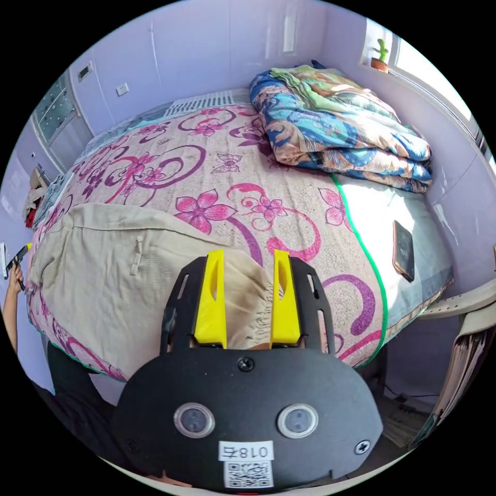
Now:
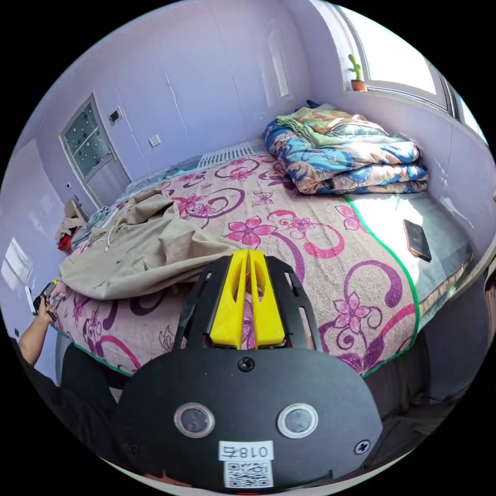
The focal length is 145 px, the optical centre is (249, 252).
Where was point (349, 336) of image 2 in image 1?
hidden
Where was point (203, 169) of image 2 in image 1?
[168, 118]
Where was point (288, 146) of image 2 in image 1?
[274, 100]
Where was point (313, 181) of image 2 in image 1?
[298, 150]
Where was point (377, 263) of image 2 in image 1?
[355, 279]
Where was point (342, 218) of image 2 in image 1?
[325, 206]
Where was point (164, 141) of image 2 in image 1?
[132, 89]
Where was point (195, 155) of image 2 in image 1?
[166, 103]
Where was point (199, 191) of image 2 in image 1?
[153, 149]
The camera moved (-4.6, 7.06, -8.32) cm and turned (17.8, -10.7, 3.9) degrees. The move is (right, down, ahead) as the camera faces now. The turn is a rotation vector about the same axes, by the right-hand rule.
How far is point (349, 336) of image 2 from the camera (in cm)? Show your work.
In image 1: hidden, so can't triangulate
Depth by eye ≈ 18.5 cm
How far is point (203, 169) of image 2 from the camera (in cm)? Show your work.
In image 1: (168, 118)
Lens distortion: too large to triangulate
Depth by eye ≈ 86.0 cm
